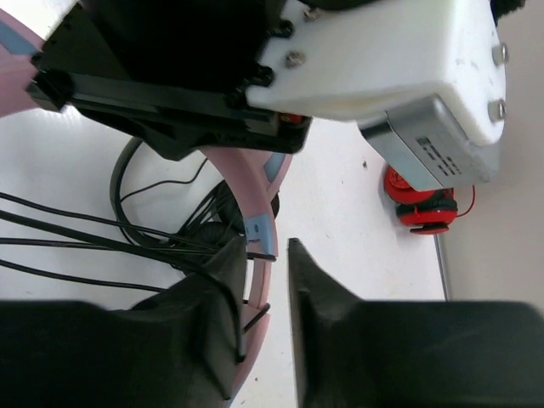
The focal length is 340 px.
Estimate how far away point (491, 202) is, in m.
0.575
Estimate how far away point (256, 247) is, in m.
0.180
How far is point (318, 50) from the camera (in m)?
0.091
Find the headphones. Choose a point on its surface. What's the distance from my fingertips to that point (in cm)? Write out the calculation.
Where the fingertips would meet: at (266, 244), depth ≈ 14.9 cm
Headphones: at (427, 212), depth ≈ 50.4 cm
Ahead = object depth − fingertip depth = 50.4 − 14.9 = 35.5 cm
Right of the fingertips ≈ 23.1 cm
Down from the fingertips ≈ -0.3 cm
Total distance = √(ahead² + right² + down²) = √(35.5² + 23.1² + (-0.3)²) = 42.4 cm
